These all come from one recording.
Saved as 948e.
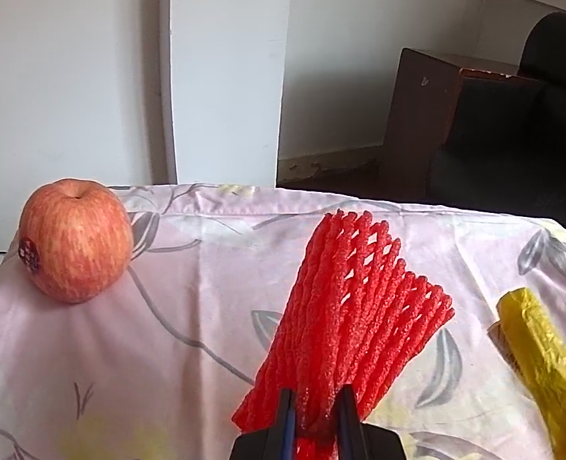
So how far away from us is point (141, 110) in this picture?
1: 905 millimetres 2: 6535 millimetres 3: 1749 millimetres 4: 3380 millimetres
1
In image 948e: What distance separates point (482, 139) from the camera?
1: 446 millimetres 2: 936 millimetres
2
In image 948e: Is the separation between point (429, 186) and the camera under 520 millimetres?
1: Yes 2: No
2
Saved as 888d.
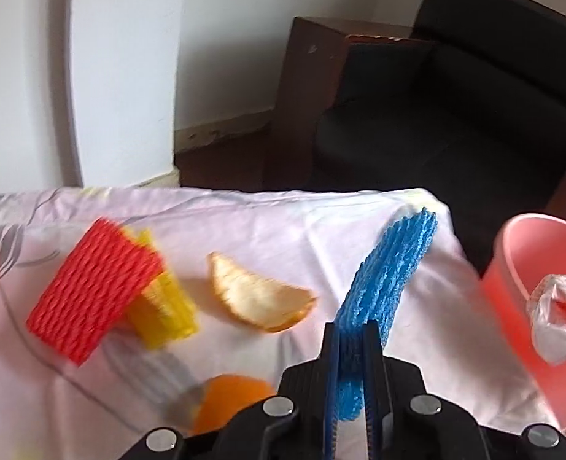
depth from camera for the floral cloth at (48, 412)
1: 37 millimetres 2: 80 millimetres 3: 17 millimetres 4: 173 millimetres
4
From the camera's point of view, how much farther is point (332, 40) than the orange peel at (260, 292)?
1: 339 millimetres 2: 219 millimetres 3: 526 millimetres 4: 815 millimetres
3
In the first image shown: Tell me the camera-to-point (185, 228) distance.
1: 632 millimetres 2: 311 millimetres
2
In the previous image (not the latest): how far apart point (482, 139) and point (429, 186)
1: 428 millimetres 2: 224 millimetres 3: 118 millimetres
2
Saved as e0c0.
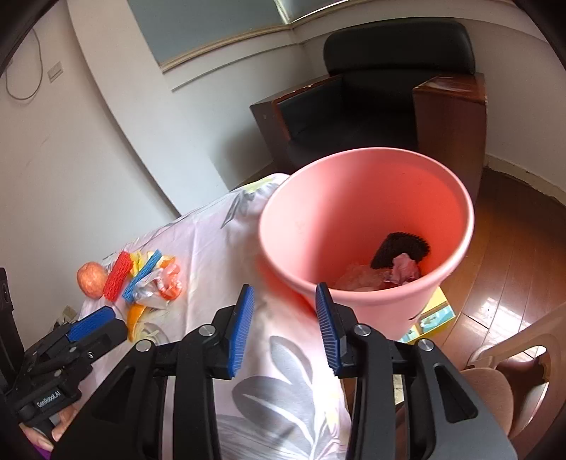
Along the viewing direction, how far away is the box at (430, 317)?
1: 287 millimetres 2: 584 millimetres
1
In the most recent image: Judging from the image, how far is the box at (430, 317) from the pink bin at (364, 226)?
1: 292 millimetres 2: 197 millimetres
2
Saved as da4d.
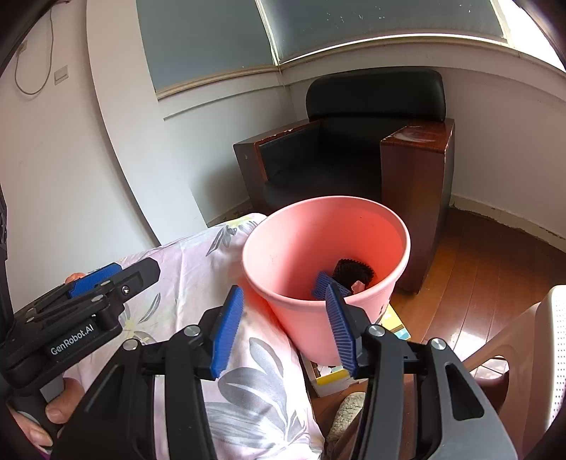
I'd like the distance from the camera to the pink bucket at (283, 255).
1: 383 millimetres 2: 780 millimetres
1
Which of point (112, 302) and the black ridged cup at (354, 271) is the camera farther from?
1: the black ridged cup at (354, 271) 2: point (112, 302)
1
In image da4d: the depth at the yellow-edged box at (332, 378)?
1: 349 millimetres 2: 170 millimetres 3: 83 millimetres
1
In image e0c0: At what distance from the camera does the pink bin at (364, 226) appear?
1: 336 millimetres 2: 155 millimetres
1
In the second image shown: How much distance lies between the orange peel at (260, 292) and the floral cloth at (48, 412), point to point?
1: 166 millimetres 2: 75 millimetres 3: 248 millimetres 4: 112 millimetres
1
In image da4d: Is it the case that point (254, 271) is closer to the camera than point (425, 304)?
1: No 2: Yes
2
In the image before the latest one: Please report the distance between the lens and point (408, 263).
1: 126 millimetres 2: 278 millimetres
2
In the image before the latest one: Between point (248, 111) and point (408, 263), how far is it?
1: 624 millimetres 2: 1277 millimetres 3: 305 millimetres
2
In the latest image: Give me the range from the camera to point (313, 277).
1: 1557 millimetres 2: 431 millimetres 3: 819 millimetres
2
